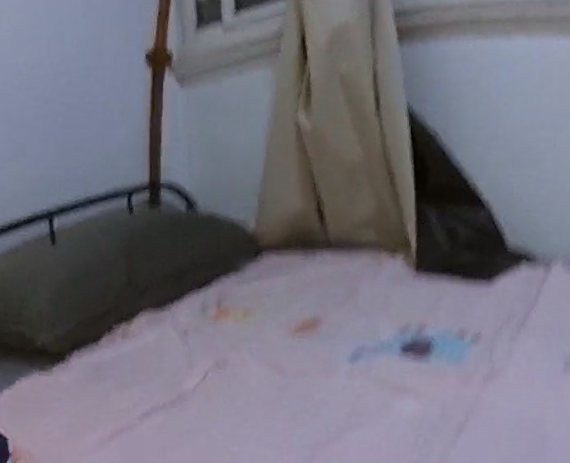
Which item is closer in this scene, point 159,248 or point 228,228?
point 159,248

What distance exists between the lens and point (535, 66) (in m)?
0.879

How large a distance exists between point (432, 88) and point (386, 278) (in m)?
0.430

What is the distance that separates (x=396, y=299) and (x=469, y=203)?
0.351 meters

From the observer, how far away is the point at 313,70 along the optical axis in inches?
38.71

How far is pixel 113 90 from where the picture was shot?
1286mm

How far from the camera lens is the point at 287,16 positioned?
1.012 meters

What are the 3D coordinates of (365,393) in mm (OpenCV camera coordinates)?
(82, 167, 504)

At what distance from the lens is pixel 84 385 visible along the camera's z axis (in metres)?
0.641

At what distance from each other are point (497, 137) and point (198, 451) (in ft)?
2.699

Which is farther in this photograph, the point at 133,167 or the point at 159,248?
the point at 133,167

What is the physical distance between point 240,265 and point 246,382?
0.551 meters

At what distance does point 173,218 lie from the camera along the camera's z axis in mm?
1011

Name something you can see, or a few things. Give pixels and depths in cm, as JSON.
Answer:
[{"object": "pink sheet", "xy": [491, 432], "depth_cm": 39.2}]

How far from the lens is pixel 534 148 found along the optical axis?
91.5 centimetres

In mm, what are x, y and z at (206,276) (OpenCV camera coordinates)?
(-157, 84, 1008)

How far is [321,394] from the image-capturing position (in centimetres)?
51.6

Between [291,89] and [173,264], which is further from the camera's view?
[291,89]
